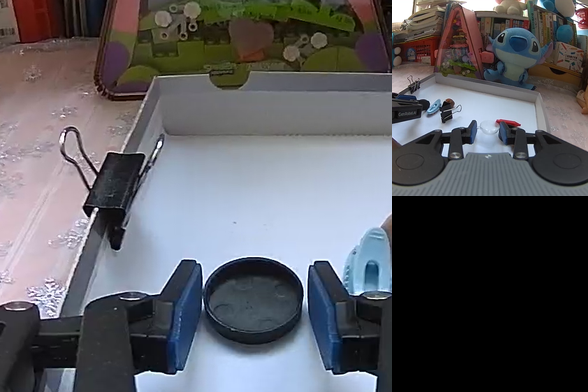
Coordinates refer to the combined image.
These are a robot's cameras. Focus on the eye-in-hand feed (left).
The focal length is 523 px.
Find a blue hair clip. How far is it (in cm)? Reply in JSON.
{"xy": [372, 262], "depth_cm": 17.3}
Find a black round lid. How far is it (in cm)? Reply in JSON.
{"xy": [252, 300], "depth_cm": 17.0}
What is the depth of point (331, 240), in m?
0.202
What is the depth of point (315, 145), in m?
0.259
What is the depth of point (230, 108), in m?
0.262
